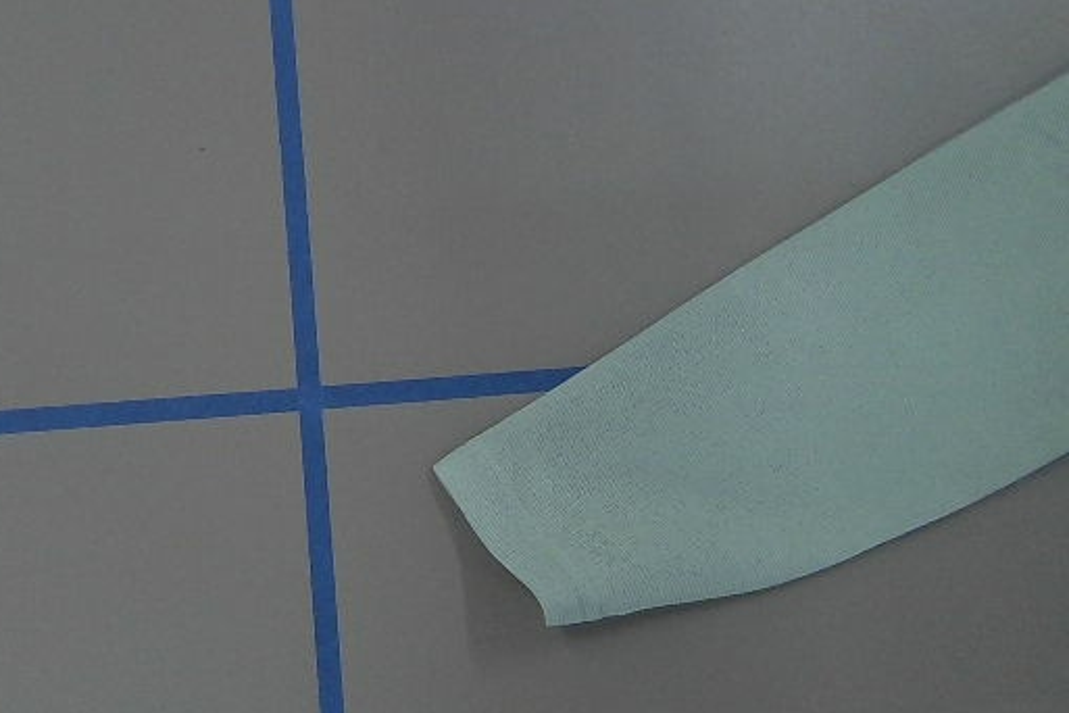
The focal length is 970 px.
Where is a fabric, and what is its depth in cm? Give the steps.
Position in the image: (867, 378)
Edges: (746, 264), (907, 530)
Size in the image = √((907 - 746)² + (530 - 264)²) = 311 px
Real size ≈ 13.7 cm
Depth = focal length · real size / size in the image = 970 · 13.7 / 311 = 42.7 cm
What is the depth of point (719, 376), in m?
0.430
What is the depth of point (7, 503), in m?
0.398
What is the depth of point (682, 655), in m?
0.416
